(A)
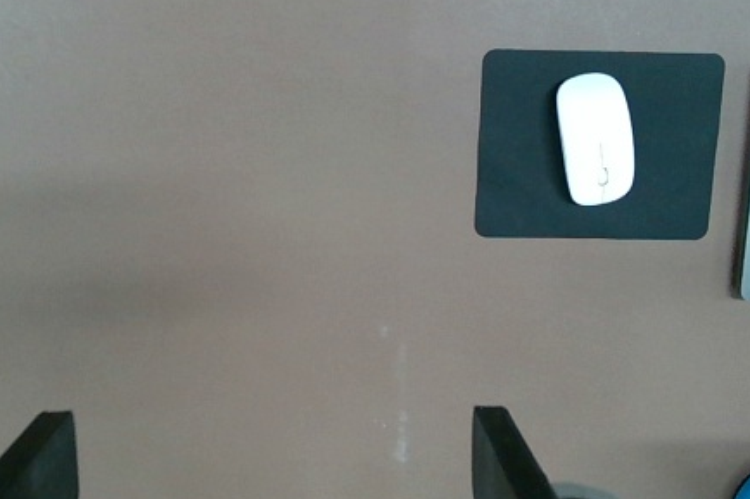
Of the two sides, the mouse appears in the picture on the right.
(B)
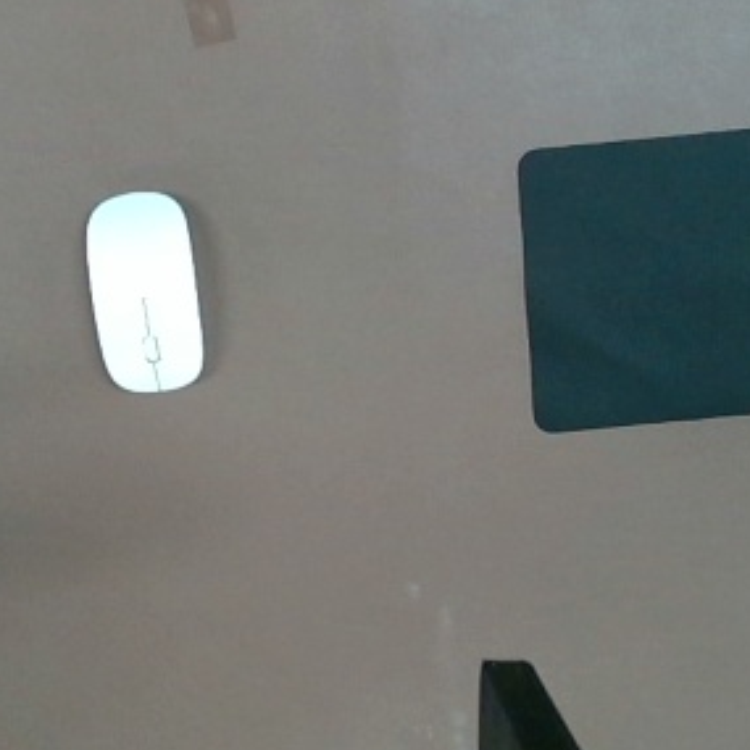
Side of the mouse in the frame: left.
